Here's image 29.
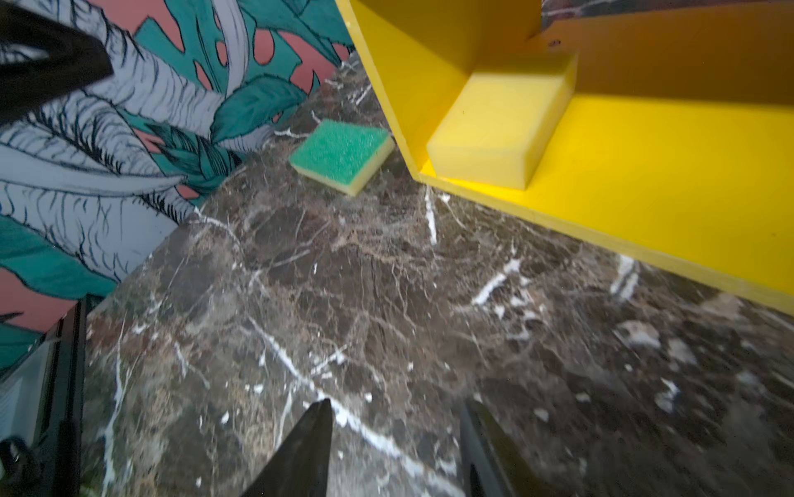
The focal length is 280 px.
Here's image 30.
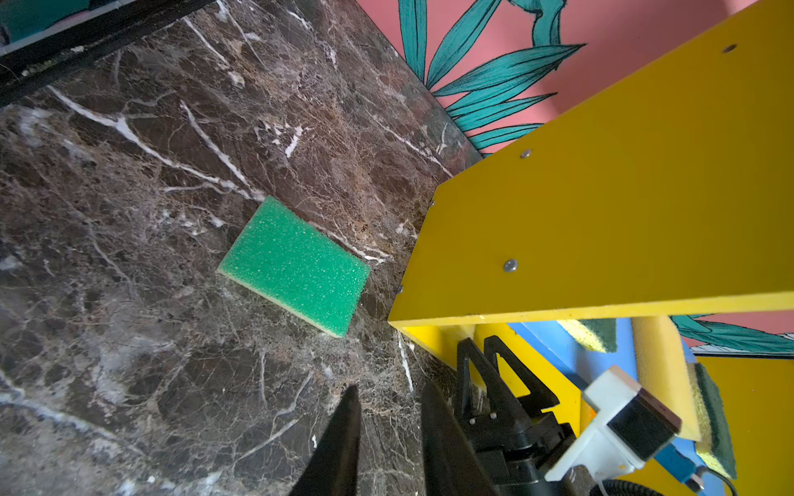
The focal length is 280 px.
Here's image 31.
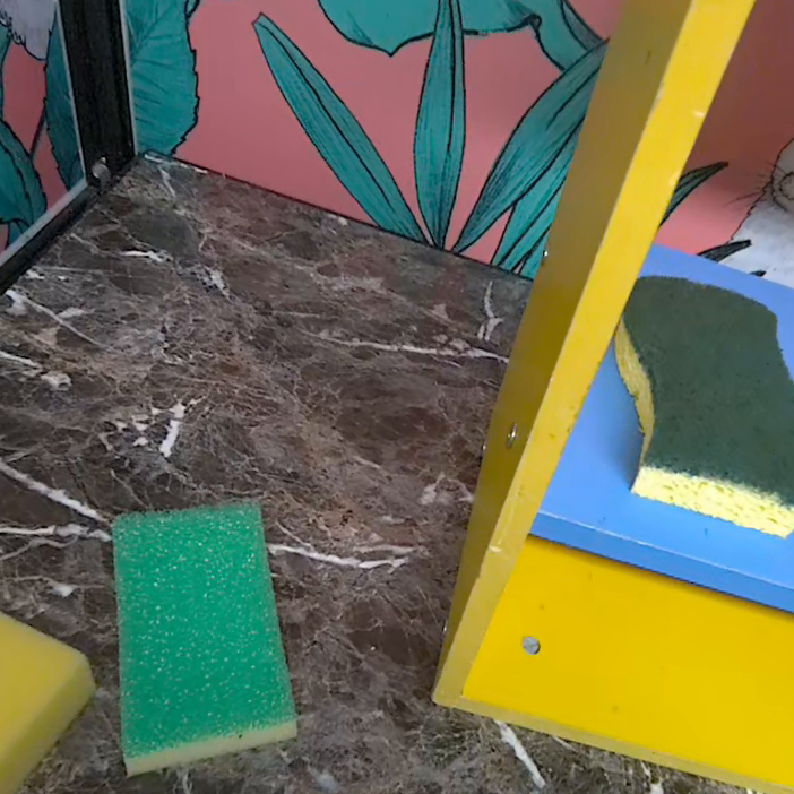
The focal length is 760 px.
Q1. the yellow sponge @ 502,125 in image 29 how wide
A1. 0.076 m

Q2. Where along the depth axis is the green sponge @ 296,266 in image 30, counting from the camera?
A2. Maybe 0.235 m.

